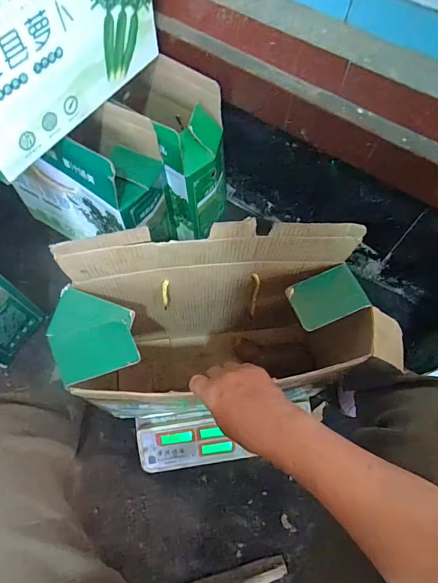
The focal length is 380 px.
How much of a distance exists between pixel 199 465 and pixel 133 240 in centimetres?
47.6

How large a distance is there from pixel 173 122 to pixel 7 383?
62.6cm

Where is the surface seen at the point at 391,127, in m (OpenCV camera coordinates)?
(0.244, -0.232, 0.539)

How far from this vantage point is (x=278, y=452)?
0.34 m

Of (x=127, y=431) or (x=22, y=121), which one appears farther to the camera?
(x=127, y=431)

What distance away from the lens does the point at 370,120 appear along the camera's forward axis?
54.6 centimetres

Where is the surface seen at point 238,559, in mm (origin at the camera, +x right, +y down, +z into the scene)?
(34, 460, 654)

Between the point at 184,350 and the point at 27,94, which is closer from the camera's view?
the point at 27,94

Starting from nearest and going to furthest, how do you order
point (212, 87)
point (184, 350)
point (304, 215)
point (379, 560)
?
point (379, 560) → point (212, 87) → point (184, 350) → point (304, 215)

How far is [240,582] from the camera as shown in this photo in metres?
0.64

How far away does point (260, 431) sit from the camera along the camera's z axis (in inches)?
13.93

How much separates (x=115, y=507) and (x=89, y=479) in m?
0.07

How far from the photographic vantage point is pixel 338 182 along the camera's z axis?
0.69m

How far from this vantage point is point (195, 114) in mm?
652

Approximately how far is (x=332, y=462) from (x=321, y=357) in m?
0.28

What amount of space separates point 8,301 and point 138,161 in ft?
1.19

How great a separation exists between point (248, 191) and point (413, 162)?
1.311 ft

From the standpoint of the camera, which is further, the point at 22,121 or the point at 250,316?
the point at 250,316

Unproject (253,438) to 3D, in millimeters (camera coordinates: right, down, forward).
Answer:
(32, 137, 355)

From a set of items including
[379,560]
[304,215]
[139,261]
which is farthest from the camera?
[304,215]

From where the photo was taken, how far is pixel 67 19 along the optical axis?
0.47 m

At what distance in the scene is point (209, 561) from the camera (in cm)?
65.6

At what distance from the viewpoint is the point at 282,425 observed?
1.148 feet
